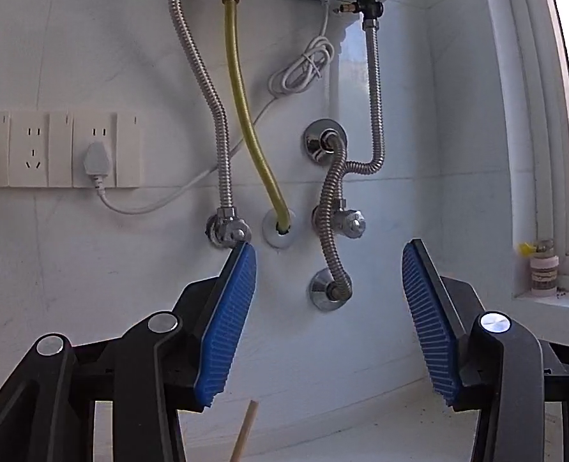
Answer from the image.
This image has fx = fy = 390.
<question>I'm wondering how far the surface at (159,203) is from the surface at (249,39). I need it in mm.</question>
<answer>Measured in 3D, the distance from the surface at (249,39) to the surface at (159,203) is 244 mm.</answer>
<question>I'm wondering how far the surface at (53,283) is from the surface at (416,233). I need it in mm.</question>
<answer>Measured in 3D, the distance from the surface at (416,233) to the surface at (53,283) is 531 mm.</answer>
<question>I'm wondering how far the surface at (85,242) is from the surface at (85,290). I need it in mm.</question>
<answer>Measured in 3D, the distance from the surface at (85,290) to the surface at (85,242) is 60 mm.</answer>
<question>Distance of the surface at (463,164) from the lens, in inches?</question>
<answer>Along the camera's viewing axis, the surface at (463,164) is 22.2 in out.</answer>
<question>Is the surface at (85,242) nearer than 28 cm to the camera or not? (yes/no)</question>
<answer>No</answer>
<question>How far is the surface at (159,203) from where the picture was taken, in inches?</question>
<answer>Measured from the camera, the surface at (159,203) is 17.6 in away.</answer>
